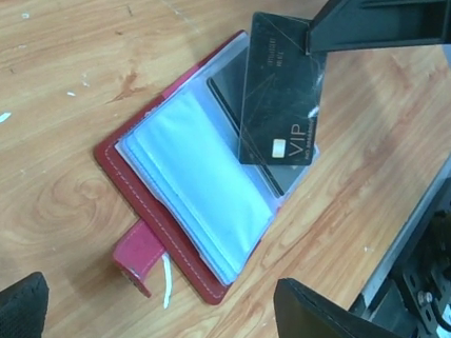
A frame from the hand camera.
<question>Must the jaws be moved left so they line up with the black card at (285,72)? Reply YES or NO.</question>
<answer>NO</answer>
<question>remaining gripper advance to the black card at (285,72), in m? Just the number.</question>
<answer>0.160</answer>
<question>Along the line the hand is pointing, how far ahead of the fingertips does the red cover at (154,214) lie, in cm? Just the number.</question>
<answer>6.9</answer>
